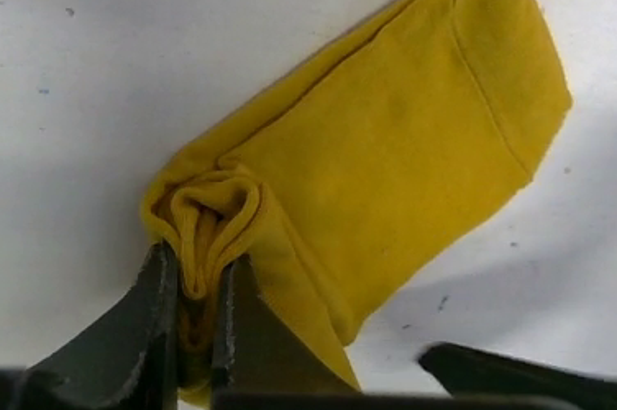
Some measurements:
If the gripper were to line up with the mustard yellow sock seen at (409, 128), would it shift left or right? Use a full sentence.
In this image, the mustard yellow sock sits on the gripper's right.
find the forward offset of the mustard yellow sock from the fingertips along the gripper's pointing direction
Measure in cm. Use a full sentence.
The forward offset of the mustard yellow sock from the gripper's fingertips along the gripper's pointing direction is 4.2 cm.
